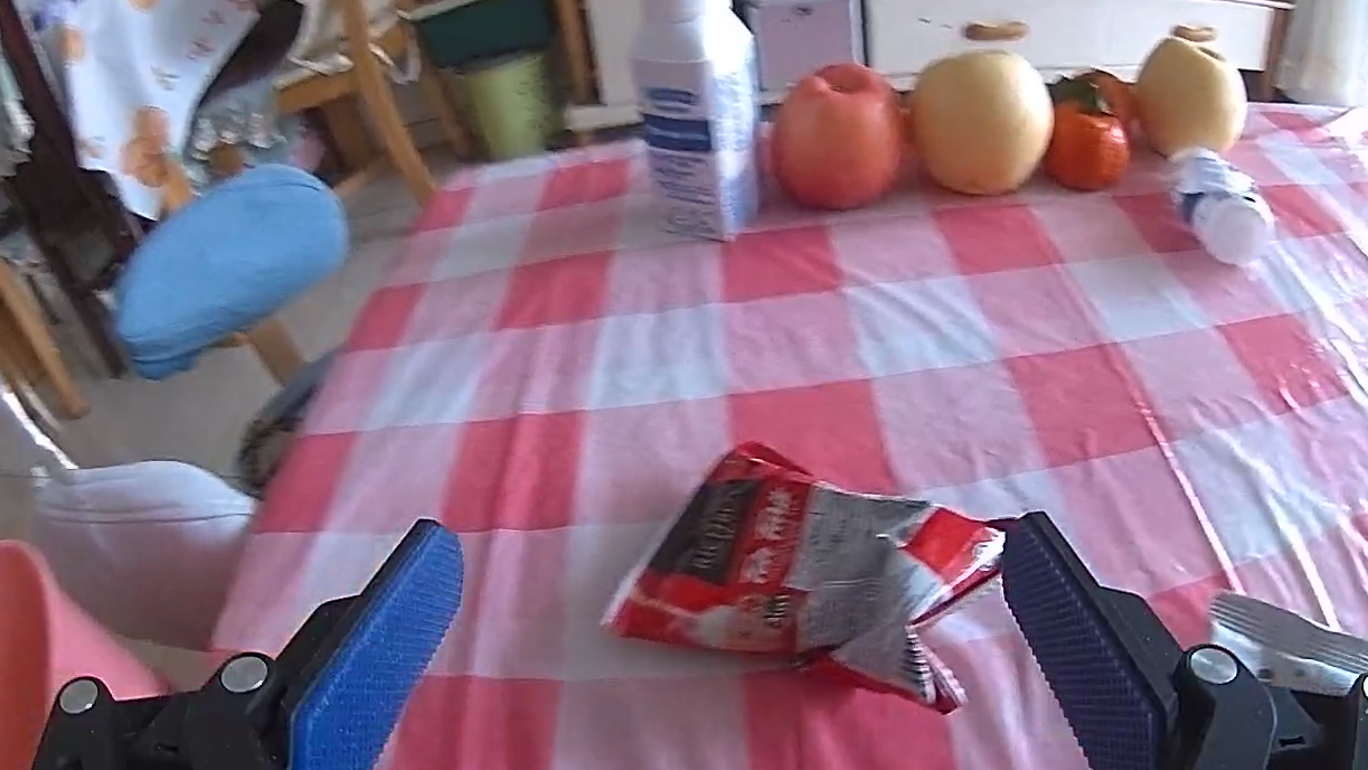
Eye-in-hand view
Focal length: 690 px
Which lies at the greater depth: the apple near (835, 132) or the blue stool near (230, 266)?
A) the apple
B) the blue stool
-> B
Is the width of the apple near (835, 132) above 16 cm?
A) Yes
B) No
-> B
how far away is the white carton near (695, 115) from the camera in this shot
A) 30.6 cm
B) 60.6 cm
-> A
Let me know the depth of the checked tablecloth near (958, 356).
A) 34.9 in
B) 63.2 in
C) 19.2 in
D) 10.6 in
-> D
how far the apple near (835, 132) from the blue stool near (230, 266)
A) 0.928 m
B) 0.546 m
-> B
